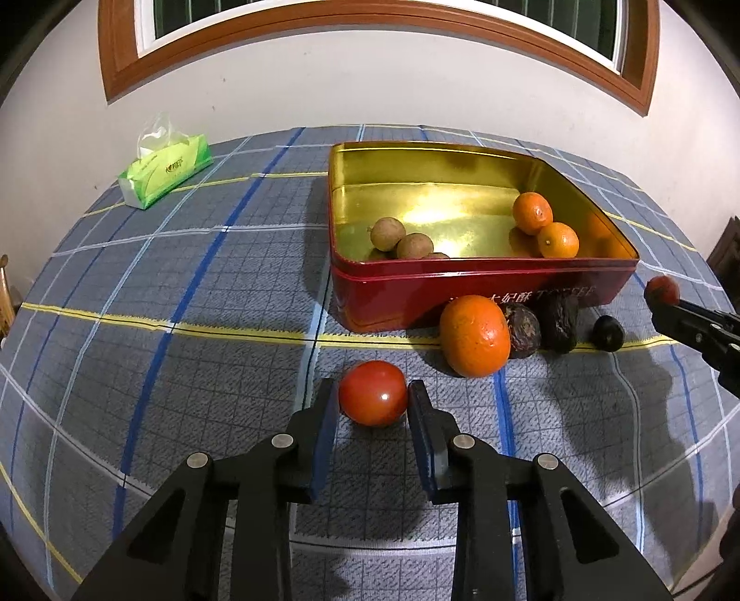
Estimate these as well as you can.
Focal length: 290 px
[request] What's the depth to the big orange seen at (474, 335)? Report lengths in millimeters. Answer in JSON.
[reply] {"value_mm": 121}
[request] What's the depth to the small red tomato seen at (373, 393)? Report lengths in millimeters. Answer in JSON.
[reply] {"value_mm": 110}
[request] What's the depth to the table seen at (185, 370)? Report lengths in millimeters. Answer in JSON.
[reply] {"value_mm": 142}
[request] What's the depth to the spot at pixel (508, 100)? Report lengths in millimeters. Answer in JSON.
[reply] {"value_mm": 472}
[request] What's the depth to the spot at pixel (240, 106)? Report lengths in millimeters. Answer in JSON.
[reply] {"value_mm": 467}
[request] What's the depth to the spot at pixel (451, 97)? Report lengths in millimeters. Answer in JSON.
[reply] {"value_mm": 484}
